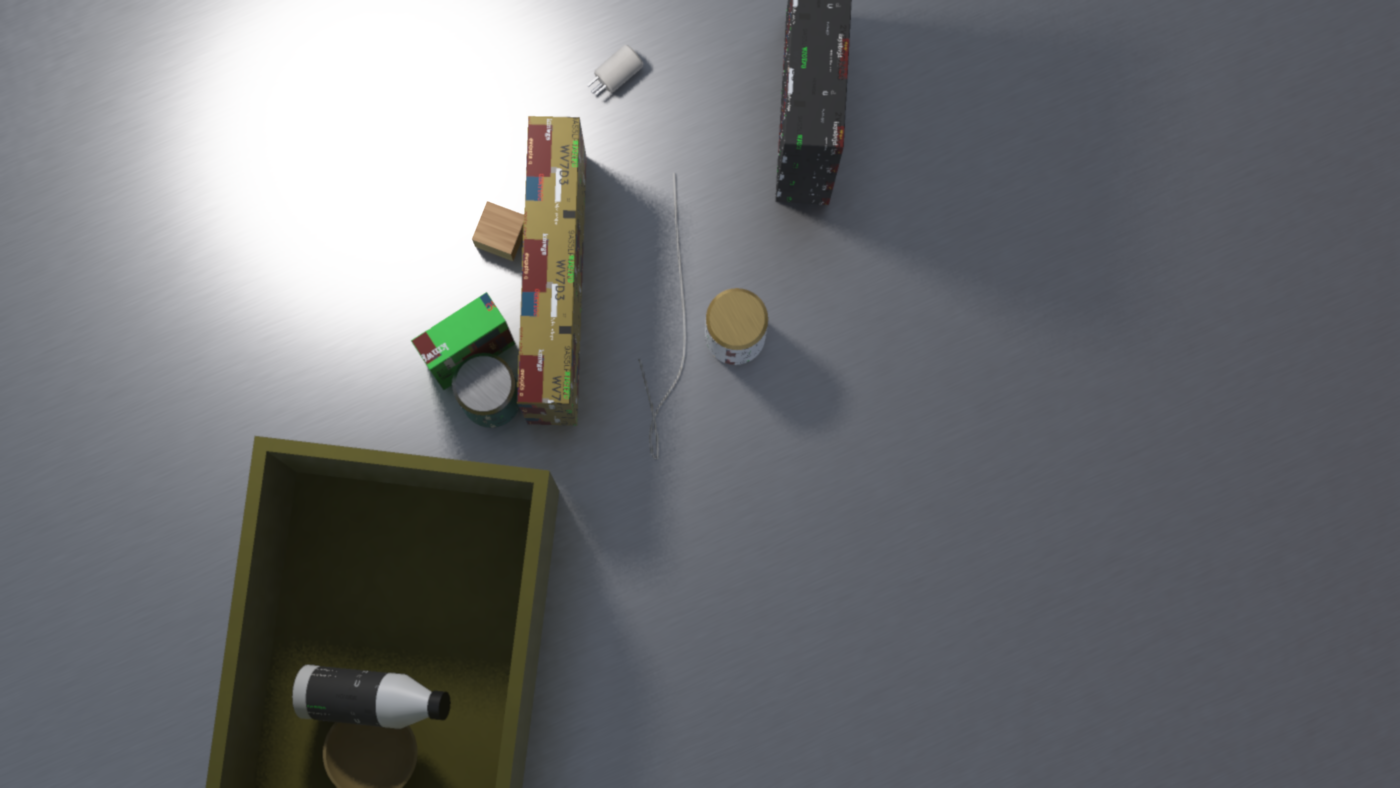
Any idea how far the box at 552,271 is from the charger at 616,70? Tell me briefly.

Looks like 30 centimeters.

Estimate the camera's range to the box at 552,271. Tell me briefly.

Estimated at 285 centimeters.

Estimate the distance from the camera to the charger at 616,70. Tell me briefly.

It's 304 centimeters away.

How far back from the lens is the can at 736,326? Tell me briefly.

That's 291 centimeters.

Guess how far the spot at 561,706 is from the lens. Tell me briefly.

The spot at 561,706 sits about 298 centimeters away.

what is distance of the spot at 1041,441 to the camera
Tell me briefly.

Estimated at 302 centimeters.

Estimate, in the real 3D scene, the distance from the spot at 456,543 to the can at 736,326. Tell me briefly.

It comes to 39 centimeters.

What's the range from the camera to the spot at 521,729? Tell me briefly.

Roughly 284 centimeters from the viewpoint.

